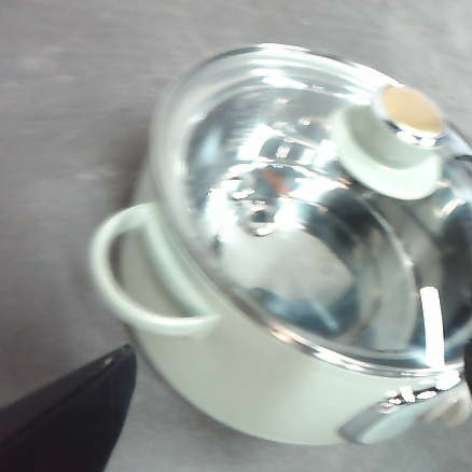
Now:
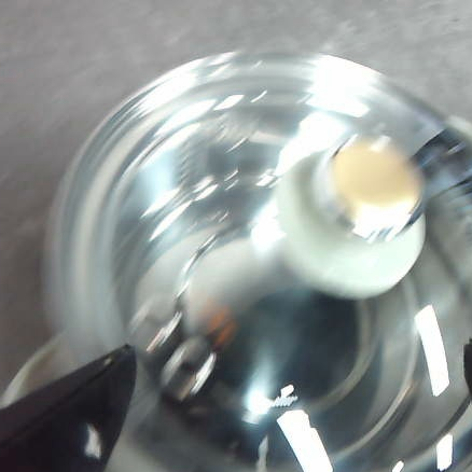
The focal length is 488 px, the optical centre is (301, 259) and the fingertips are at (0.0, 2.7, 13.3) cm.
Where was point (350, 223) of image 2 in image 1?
[397, 127]
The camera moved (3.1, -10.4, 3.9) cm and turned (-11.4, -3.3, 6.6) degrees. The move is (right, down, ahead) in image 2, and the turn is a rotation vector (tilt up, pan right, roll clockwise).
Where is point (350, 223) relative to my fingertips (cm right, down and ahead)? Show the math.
In image 1: (397, 127)
Lens distortion: small
Without the rotation = (397, 127) rotated by (11.4, 3.3, -6.6) degrees = (412, 0)
Disparity in y = 0 − 223 = -223 px
Pixels from centre = 0 − 259 = -259 px
Depth = (focal length × move down − pixels from centre × move ahead) ÷ disparity = (488 × (-10.4) − (-259) × 3.9) ÷ (-223) = (-5075.2 − (-1010.1)) ÷ (-223) = -4065.1 ÷ (-223) = 18.2 cm
Right of the camera = (x − centre x) × depth ÷ focal length = (350 − 301) × 18.2 ÷ 488 = 1.8 cm
Down from the camera = (y − centre y) × depth ÷ focal length = (223 − 259) × 18.2 ÷ 488 = -1.3 cm
Offset = (right, down, depth) − fingertips = (1.8, -1.3, 18.2) − (0.0, 2.7, 13.3) = (1.8, -4.0, 4.9) cm
Would closing now pinch that exact spot? no
